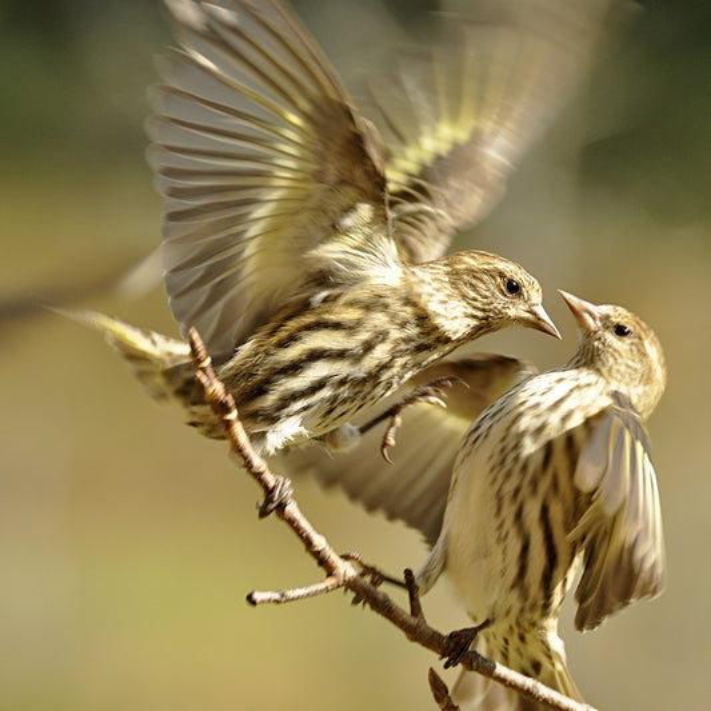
- Tell me how wide the perched bird at pixel (x=556, y=504) is. Give it in mm. Return JSON.
- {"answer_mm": 43}
- Compute the depth of the perched bird at pixel (x=556, y=504) in camera coordinates. Give it in mm. Return JSON.
- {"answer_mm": 329}
